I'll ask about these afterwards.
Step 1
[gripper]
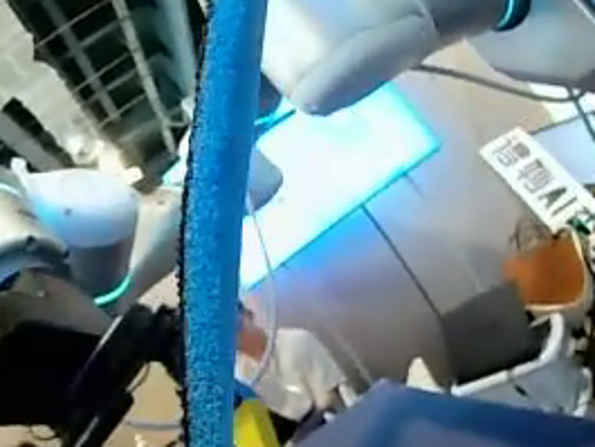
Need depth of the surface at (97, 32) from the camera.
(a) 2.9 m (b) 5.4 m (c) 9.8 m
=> (b) 5.4 m
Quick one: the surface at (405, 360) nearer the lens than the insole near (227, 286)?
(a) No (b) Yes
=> (a) No
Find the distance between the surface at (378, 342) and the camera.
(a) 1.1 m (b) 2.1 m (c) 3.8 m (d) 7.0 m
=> (b) 2.1 m
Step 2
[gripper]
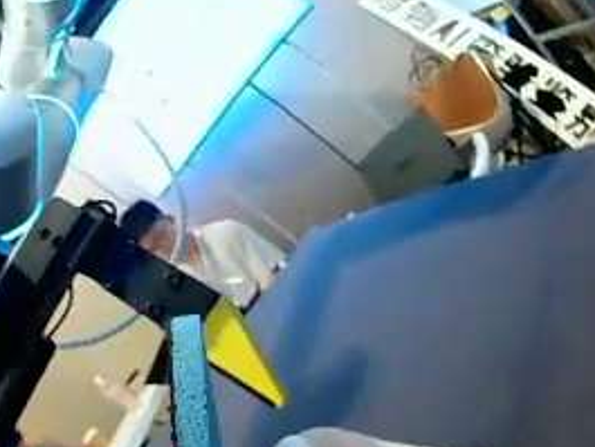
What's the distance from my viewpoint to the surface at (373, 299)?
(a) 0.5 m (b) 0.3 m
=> (a) 0.5 m
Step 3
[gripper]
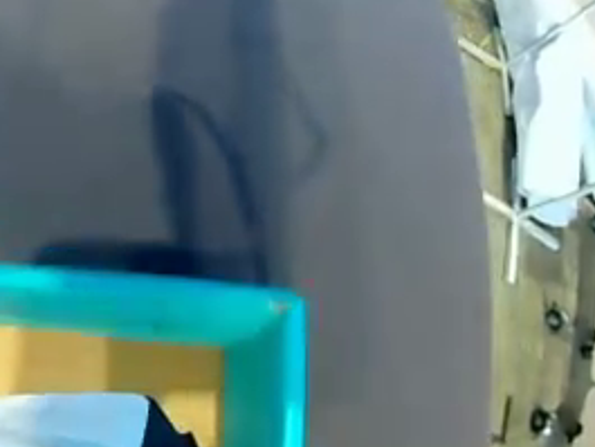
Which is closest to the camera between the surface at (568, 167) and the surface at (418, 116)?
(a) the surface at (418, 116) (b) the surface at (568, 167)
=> (a) the surface at (418, 116)
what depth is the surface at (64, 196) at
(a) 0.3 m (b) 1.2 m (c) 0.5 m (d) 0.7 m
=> (a) 0.3 m
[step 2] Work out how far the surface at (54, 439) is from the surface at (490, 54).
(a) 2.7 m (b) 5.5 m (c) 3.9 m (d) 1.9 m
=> (a) 2.7 m
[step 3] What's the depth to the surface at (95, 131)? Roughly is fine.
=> 0.3 m
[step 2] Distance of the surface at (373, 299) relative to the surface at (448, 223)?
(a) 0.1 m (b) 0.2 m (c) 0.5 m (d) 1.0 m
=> (a) 0.1 m
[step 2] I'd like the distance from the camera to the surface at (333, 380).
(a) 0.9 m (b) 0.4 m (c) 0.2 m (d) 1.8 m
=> (b) 0.4 m
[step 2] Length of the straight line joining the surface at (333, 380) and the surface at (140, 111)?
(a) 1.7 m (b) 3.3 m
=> (a) 1.7 m
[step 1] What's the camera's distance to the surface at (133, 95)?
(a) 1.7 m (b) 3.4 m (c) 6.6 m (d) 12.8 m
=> (c) 6.6 m
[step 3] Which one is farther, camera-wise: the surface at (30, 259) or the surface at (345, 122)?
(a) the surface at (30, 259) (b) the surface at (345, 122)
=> (b) the surface at (345, 122)
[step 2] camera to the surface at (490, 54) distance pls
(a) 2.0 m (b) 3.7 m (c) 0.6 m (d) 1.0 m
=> (a) 2.0 m
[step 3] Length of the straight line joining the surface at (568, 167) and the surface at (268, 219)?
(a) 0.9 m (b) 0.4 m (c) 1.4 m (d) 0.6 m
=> (c) 1.4 m
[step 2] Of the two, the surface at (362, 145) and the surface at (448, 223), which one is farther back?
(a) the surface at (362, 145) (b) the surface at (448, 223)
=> (a) the surface at (362, 145)
